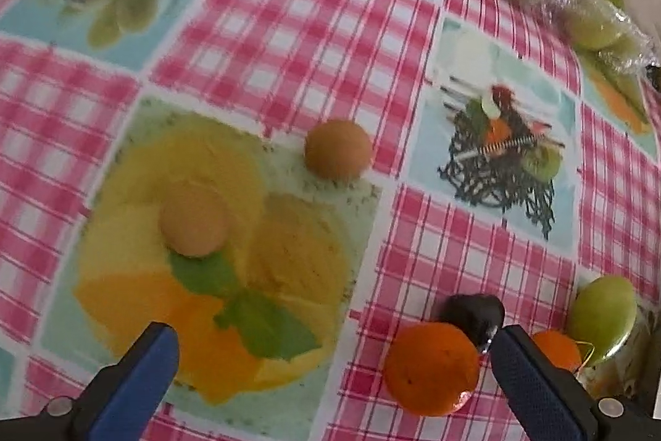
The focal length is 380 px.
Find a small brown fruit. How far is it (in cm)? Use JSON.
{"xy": [338, 146], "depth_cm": 14.3}
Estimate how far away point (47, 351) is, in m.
0.11
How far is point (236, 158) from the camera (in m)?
0.15
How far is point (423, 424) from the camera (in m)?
0.14
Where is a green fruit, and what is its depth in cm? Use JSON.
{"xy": [602, 313], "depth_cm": 15.2}
